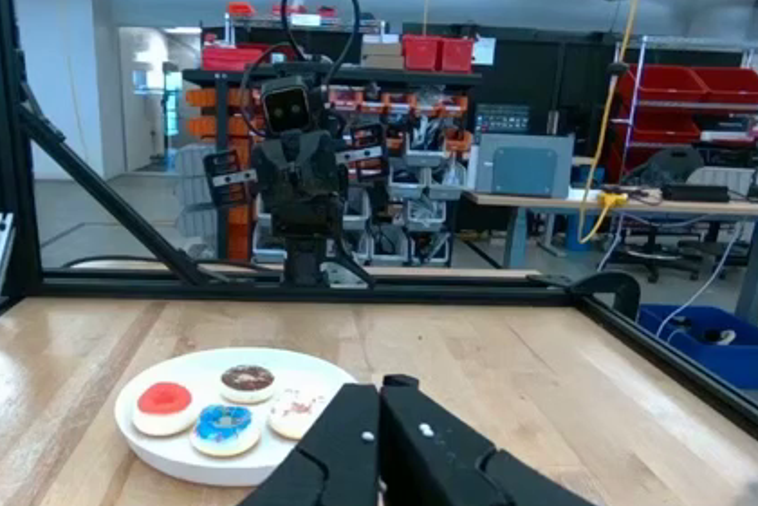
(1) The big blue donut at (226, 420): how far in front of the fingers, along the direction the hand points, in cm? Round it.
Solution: About 28 centimetres.
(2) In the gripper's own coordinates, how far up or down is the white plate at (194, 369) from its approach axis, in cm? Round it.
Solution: It's 19 centimetres down.
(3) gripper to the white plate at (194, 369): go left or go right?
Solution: Left, no doubt.
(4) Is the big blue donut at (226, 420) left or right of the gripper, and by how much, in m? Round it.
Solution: Something like 0.08 metres left.
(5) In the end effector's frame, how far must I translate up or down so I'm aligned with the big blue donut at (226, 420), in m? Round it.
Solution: Move the gripper 0.18 metres down.
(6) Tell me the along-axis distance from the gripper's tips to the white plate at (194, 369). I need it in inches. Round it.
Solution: Around 14 inches forward.
